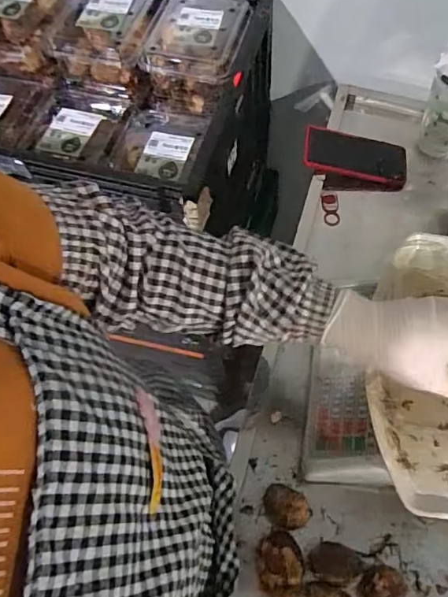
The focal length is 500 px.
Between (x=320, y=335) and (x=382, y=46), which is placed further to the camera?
(x=382, y=46)

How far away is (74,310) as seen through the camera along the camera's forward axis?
1.071 feet

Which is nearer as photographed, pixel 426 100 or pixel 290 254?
pixel 290 254

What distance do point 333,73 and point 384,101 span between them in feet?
0.34

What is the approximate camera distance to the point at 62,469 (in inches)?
10.40

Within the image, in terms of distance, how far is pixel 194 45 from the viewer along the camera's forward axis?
67.4 centimetres

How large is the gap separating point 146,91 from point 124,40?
7.4 cm

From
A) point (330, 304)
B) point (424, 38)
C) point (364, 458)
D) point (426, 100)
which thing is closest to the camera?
point (330, 304)

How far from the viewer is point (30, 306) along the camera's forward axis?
283mm

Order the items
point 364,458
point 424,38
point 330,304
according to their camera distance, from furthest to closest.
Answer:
point 424,38
point 364,458
point 330,304

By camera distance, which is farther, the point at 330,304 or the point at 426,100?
the point at 426,100

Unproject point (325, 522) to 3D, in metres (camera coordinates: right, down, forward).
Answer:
(0.115, 0.243, 0.563)

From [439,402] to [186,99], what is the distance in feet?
1.78

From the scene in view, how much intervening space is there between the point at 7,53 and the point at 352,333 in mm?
636

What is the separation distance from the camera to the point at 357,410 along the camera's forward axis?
54.5cm

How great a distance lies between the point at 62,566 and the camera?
257 millimetres

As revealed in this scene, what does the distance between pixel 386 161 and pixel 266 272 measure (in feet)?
1.49

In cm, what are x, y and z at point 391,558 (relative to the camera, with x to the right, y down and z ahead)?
(18.3, 27.7, 54.5)

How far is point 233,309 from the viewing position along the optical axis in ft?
1.36

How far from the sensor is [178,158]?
67.8cm

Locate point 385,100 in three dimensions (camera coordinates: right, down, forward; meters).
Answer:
(0.283, -0.347, 0.821)

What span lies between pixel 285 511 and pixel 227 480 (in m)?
0.08

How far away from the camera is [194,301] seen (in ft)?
1.37
